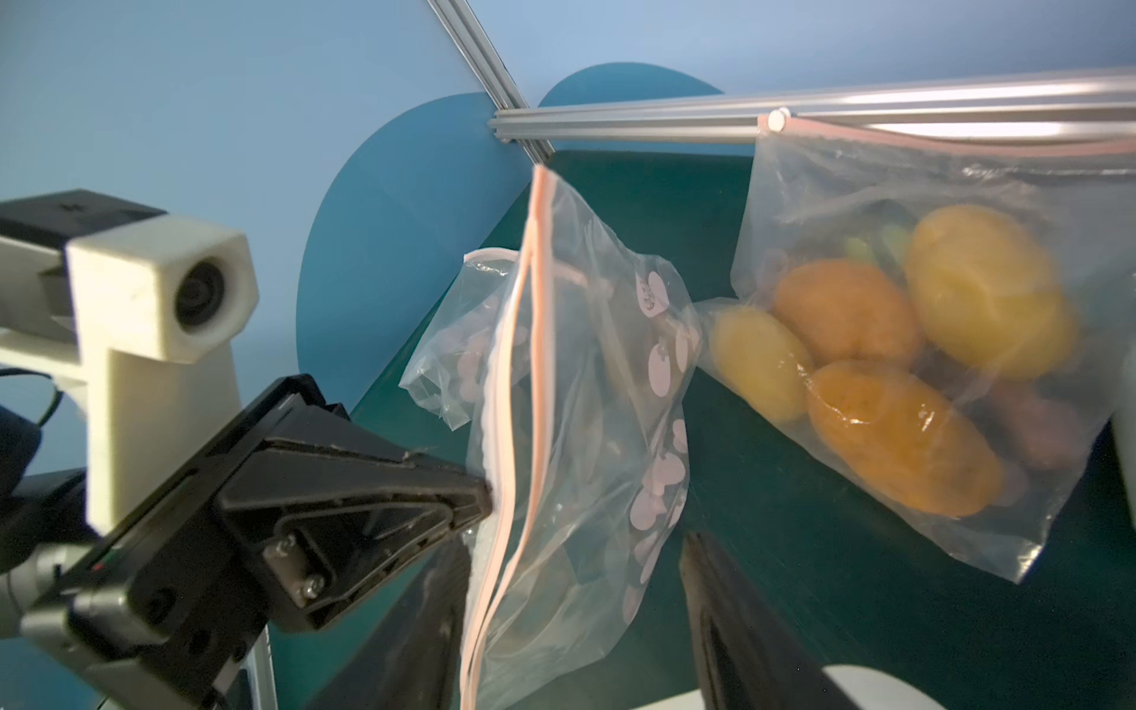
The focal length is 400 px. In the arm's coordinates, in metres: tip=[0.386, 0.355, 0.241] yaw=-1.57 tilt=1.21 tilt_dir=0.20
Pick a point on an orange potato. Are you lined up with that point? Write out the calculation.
Orange potato: at (889, 425)
Going straight down, the gripper lands at: (739, 646)
Offset right in the picture ≈ 0.109 m
Offset up in the picture ≈ 0.080 m
Picture right, in the arm's axes = (cos(yaw), sin(yaw)) = (cos(-1.57), sin(-1.57)) = (0.001, -1.000)
Picture up, in the arm's axes = (-sin(yaw), cos(yaw)) = (1.000, 0.001)
Move = offset right × picture right + offset up × picture up = 0.109 × (0.001, -1.000) + 0.080 × (1.000, 0.001) = (0.080, -0.109) m
New position = tip + move = (0.386, 0.355) + (0.080, -0.109) = (0.466, 0.246) m
Length of the move = √(0.080² + (-0.109)²) = 0.135 m
Lined up (within 0.02 m)? 0.135 ≥ 0.02, so no
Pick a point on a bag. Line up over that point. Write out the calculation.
Bag: at (920, 336)
Going straight down, the gripper lands at: (739, 646)
Offset right in the picture ≈ 0.143 m
Offset up in the picture ≈ 0.124 m
Picture right, in the arm's axes = (cos(yaw), sin(yaw)) = (cos(-1.57), sin(-1.57)) = (0.001, -1.000)
Picture up, in the arm's axes = (-sin(yaw), cos(yaw)) = (1.000, 0.001)
Move = offset right × picture right + offset up × picture up = 0.143 × (0.001, -1.000) + 0.124 × (1.000, 0.001) = (0.124, -0.143) m
New position = tip + move = (0.386, 0.355) + (0.124, -0.143) = (0.510, 0.212) m
Length of the move = √(0.124² + (-0.143)²) = 0.189 m
Lined up to begin with (within 0.02 m)? 0.189 ≥ 0.02, so no
